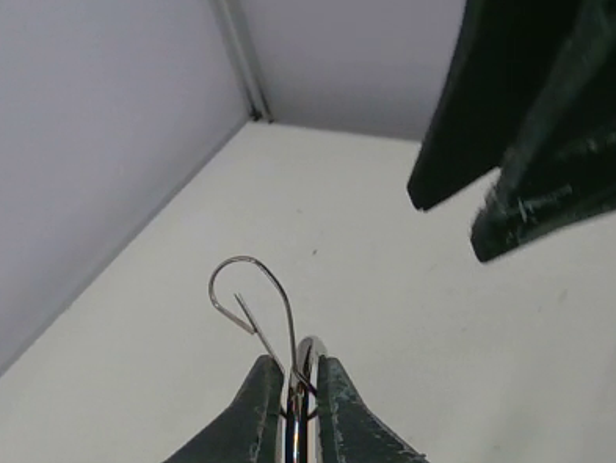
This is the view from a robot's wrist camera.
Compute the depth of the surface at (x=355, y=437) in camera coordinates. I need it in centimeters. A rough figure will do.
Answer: 9
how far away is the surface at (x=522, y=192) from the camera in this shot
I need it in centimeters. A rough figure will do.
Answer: 20
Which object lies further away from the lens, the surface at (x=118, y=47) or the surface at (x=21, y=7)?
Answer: surface at (x=118, y=47)
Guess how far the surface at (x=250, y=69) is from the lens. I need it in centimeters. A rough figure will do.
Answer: 97
